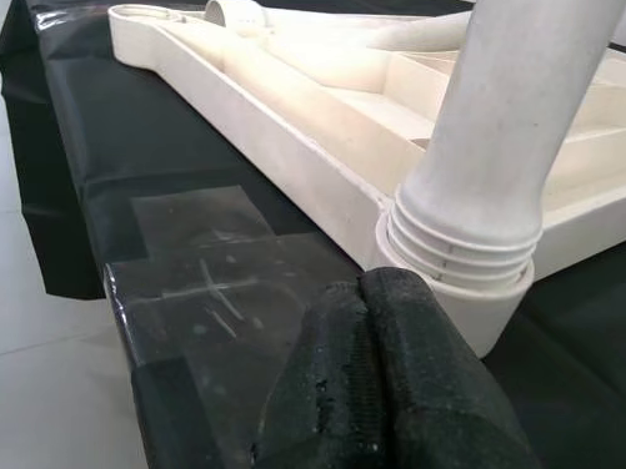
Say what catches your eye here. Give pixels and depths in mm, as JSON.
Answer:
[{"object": "round corner collar", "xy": [476, 282], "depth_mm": 147}]

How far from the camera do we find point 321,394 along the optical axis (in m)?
0.062

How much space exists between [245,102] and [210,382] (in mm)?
158

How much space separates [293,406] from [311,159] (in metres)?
0.165

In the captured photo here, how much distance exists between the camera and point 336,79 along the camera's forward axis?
1.259 feet

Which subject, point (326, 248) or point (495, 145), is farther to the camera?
point (326, 248)

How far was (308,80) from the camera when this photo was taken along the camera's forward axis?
28.3cm

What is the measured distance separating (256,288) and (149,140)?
0.442 feet

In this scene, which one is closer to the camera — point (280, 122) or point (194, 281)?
point (194, 281)

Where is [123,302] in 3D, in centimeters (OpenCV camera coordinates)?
(-6.6, 2.4, 17.6)

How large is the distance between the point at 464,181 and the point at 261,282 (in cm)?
8.6

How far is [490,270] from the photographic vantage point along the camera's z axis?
146mm

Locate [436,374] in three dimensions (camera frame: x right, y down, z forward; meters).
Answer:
(0.015, 0.018, 0.062)

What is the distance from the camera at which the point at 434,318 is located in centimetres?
7.3

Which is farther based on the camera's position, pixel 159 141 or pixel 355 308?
pixel 159 141

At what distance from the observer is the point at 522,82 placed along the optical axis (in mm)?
124

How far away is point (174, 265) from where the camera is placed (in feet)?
0.634

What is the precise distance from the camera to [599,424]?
0.157 m
